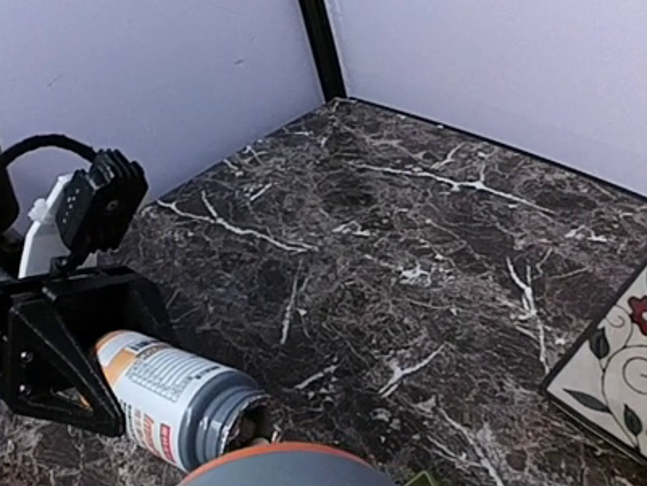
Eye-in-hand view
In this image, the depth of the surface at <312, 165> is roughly 73.9 centimetres.
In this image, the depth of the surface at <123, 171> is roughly 26.1 centimetres.
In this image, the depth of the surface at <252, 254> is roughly 61.2 centimetres.
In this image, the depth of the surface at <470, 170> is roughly 65.0 centimetres.
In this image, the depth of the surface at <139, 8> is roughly 69.4 centimetres.
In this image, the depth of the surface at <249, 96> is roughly 86.0 centimetres.
